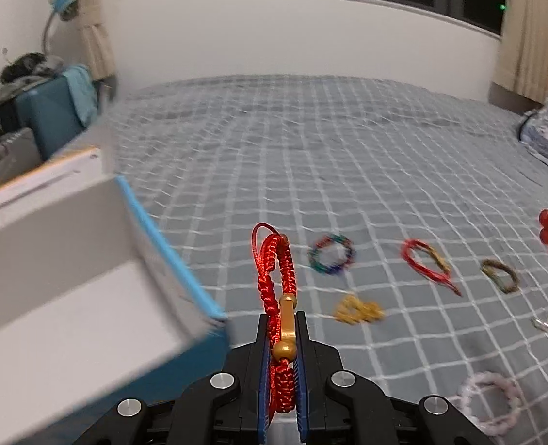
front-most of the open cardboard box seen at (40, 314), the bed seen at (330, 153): the open cardboard box
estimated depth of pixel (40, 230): 25.0 cm
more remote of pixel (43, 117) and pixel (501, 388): pixel (43, 117)
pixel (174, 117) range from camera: 90.1 cm
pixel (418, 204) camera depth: 46.1 cm
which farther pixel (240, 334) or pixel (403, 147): pixel (403, 147)
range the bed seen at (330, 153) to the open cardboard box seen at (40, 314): 62.3 cm
